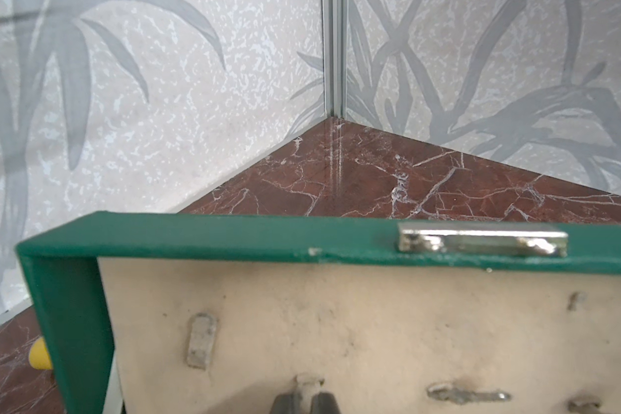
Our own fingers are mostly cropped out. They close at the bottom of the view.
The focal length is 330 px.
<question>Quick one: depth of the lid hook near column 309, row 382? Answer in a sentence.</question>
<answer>From the viewpoint of this photo, the lid hook near column 309, row 382 is 10.7 centimeters away.</answer>
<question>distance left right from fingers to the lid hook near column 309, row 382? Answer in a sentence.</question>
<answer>Laterally, the lid hook near column 309, row 382 lies away from the gripper tips by 0.2 centimeters right.</answer>
